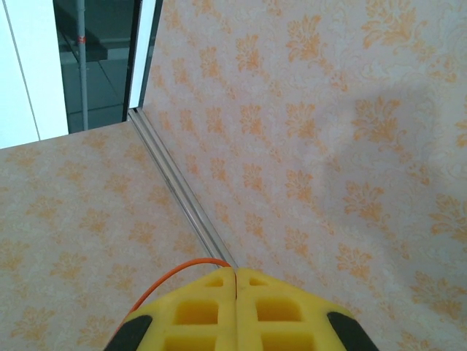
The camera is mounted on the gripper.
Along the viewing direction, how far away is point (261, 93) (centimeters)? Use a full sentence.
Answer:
Point (261, 93) has a depth from the camera of 40.1 centimetres.
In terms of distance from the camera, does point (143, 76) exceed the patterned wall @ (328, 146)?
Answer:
Yep.
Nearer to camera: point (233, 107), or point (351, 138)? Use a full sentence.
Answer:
Between point (233, 107) and point (351, 138), the one that comes first in depth is point (351, 138).
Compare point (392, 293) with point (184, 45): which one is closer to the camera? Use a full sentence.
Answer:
Comparing how far point (392, 293) and point (184, 45) are from the camera, the nearer is point (392, 293).
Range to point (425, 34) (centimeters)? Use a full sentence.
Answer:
The camera sees point (425, 34) at a depth of 23.9 centimetres.
